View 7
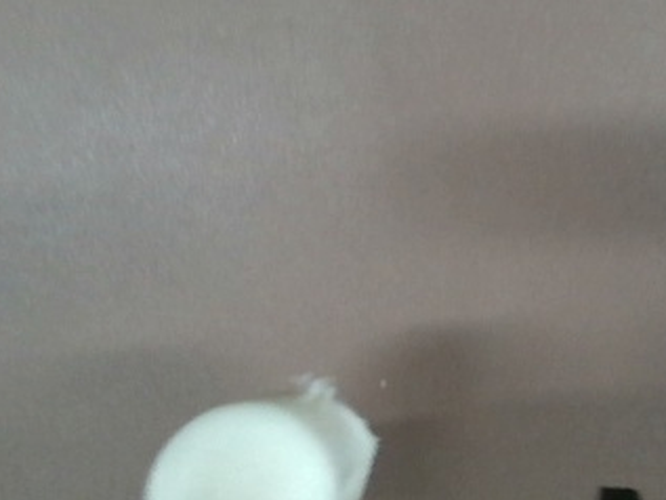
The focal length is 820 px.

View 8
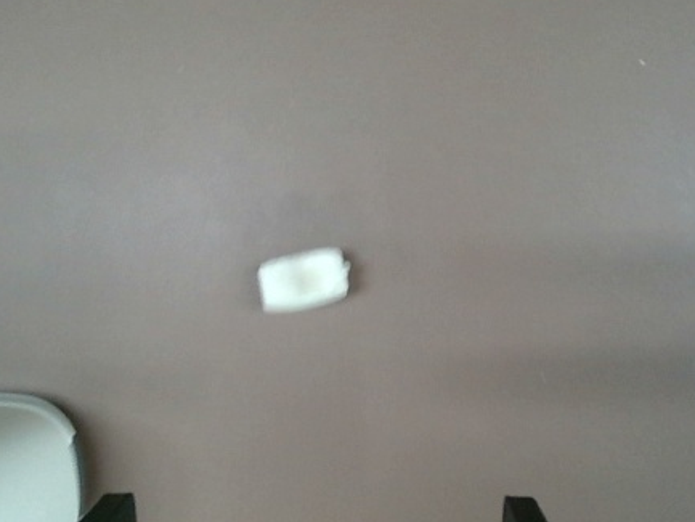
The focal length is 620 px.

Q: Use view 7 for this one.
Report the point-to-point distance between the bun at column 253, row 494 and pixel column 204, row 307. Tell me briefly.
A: 9.2 centimeters
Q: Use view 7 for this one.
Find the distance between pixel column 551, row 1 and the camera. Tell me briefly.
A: Looks like 19.9 centimeters.
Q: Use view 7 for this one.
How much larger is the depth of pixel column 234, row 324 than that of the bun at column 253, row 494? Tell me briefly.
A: It's 8.6 centimeters farther away.
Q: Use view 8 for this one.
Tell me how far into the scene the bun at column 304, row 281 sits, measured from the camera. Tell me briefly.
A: Close to 48.5 centimeters.
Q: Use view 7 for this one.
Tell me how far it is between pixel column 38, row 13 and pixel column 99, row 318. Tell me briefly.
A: About 8.0 centimeters, straight-line.
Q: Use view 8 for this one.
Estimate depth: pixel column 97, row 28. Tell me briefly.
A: That's 49.6 centimeters.
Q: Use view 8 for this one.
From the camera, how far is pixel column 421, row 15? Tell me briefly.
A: The camera is 47.2 centimeters from pixel column 421, row 15.
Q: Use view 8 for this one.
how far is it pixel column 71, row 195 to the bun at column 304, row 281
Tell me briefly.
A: Straight line: 20.1 centimeters.
